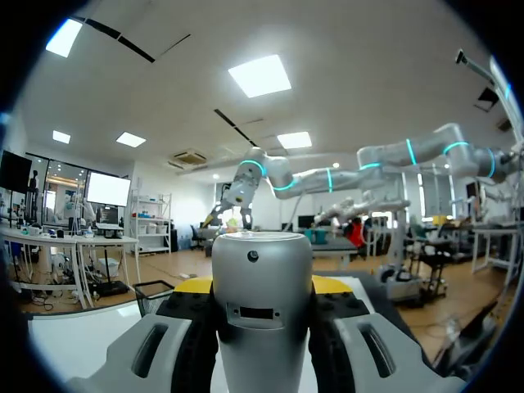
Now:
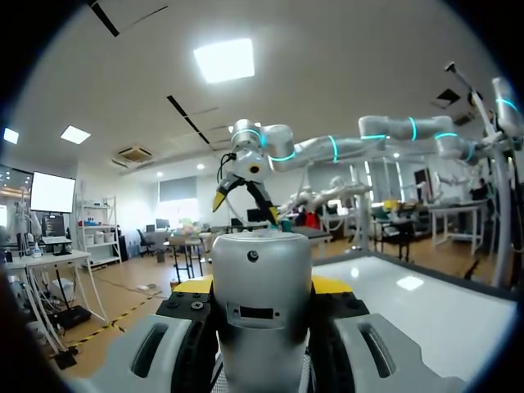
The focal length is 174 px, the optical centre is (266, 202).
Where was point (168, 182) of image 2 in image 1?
[224, 184]
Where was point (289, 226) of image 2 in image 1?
[323, 235]
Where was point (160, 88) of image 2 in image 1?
[206, 102]
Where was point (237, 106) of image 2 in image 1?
[280, 118]
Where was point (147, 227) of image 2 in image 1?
[201, 223]
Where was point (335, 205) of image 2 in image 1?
[384, 218]
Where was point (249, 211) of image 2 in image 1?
[300, 218]
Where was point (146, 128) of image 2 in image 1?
[199, 136]
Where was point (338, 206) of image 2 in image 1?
[388, 219]
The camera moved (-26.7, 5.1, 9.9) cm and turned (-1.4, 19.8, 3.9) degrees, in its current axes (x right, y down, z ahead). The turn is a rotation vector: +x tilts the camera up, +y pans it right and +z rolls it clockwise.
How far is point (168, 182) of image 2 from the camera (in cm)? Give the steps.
Same point in image 1: (224, 184)
Lens distortion: too large to triangulate
Depth by eye ≈ 499.1 cm
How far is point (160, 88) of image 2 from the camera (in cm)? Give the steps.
Same point in image 1: (206, 102)
Lens distortion: too large to triangulate
Depth by eye ≈ 152.3 cm
